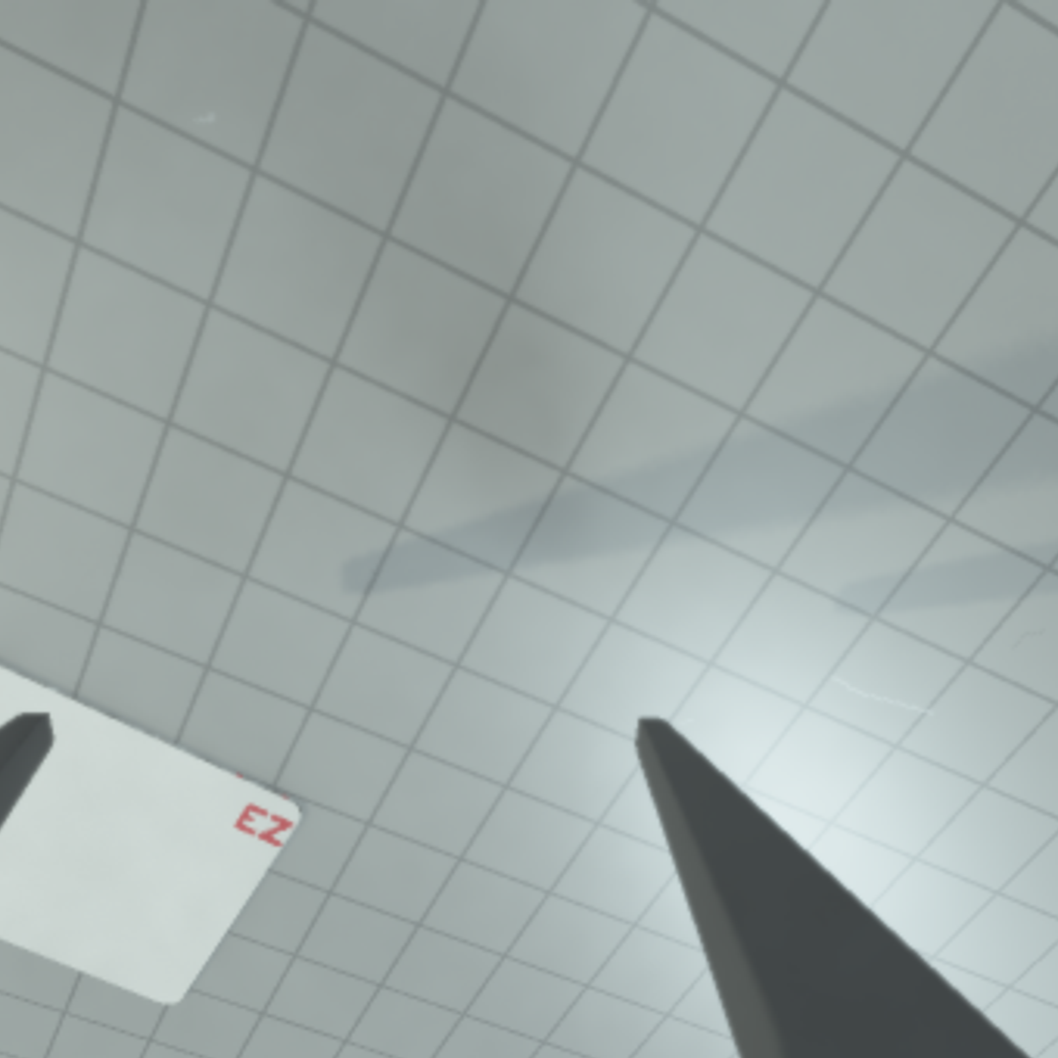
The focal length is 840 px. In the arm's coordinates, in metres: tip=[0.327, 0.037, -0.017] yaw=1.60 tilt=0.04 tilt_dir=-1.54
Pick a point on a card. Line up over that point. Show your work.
Card: pixel (82, 844)
Going straight down, the gripper lands at: (368, 634)
Error right in the picture ≈ -0.048 m
Error up in the picture ≈ -0.041 m
Picture right, in the arm's axes = (cos(yaw), sin(yaw)) = (cos(1.60), sin(1.60)) = (-0.029, 1.000)
Picture up, in the arm's axes = (-sin(yaw), cos(yaw)) = (-1.000, -0.029)
Move = error right × picture right + error up × picture up = -0.048 × (-0.029, 1.000) + (-0.041) × (-1.000, -0.029) = (0.042, -0.047) m
Goal = tip + move = (0.327, 0.037) + (0.042, -0.047) = (0.369, -0.010) m
Distance to move = √(0.042² + (-0.047)²) = 0.063 m
Lined up already (within 0.02 m)? 0.063 ≥ 0.02, so no
